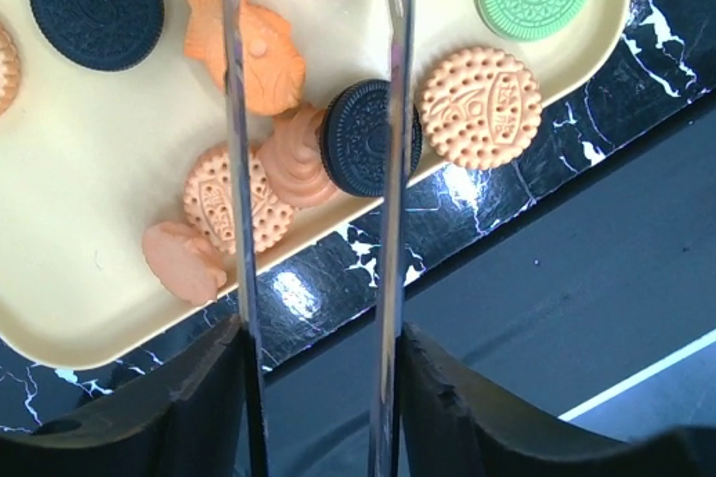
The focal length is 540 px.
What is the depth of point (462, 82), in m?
0.215
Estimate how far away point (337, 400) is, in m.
0.294
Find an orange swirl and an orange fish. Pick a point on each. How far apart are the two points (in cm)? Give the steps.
Orange swirl: pixel (296, 159), depth ≈ 21.4 cm
Orange fish: pixel (248, 44), depth ≈ 20.0 cm
Offset across the image ≈ 4.4 cm
Depth offset = 21.4 − 20.0 = 1.4 cm
Straight-line distance = √(offset across the image² + depth offset²) = √(4.4² + 1.4²) = 4.6 cm
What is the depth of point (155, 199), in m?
0.238
